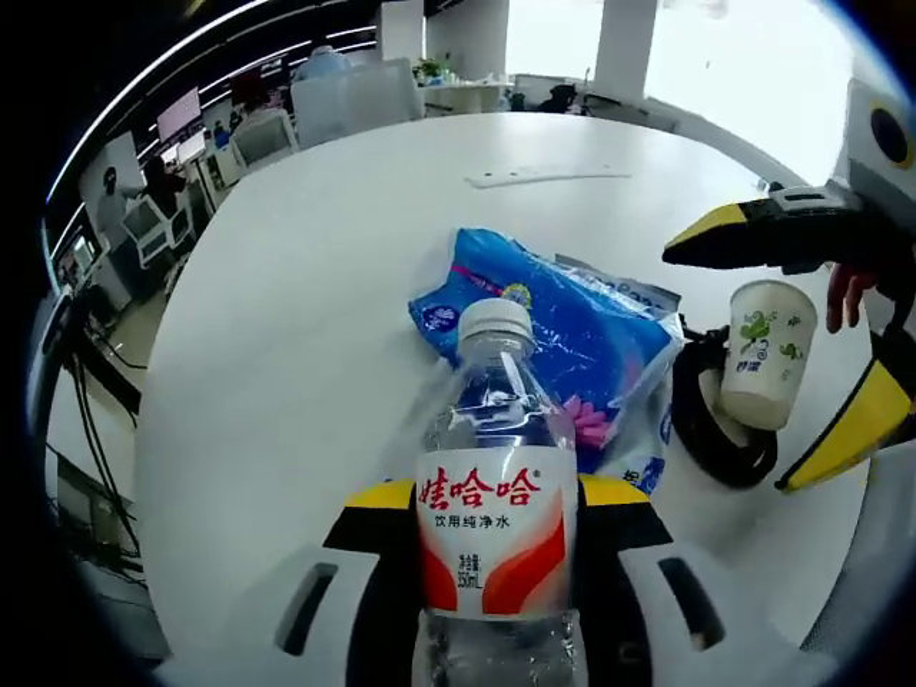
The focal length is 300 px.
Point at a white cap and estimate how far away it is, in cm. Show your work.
Pixel: (491, 314)
Endpoints: (460, 319), (530, 319)
Size in the image = 530 − 460 = 70 px
Real size ≈ 2.8 cm
Depth = focal length × real size ÷ size in the image = 300 × 2.8 ÷ 70 = 12.0 cm
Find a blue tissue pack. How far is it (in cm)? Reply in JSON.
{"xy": [608, 344], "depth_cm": 13.6}
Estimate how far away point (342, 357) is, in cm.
18.0
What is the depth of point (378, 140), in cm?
51.9
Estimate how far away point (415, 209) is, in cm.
29.6
